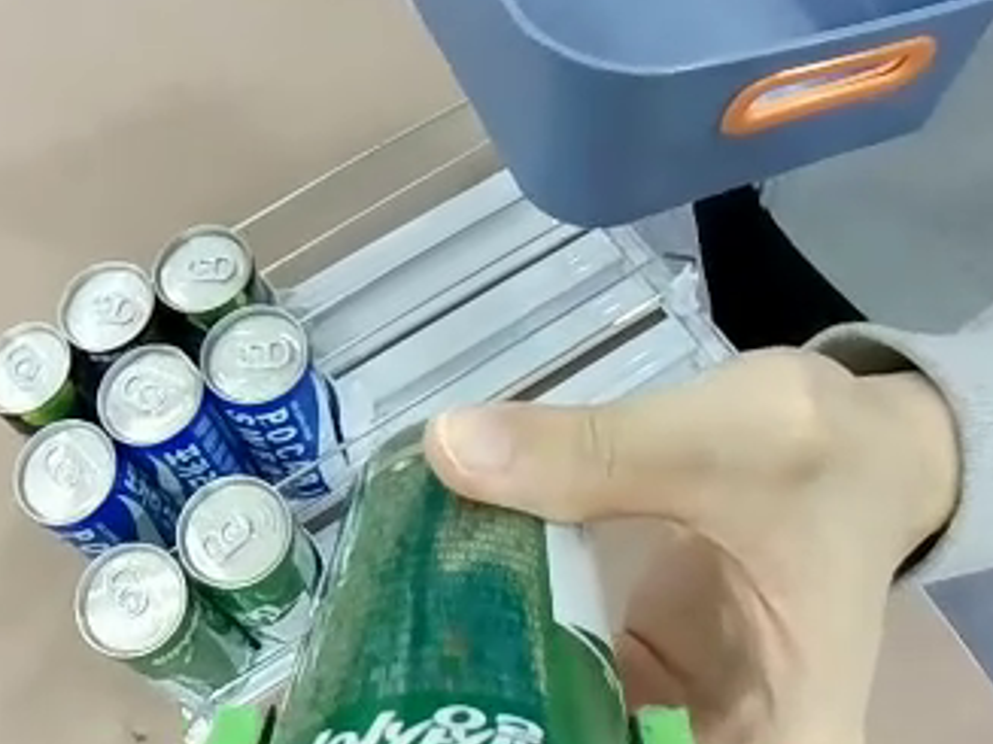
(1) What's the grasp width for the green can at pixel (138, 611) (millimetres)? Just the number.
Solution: 43
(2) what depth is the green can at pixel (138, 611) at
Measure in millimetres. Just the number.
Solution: 458
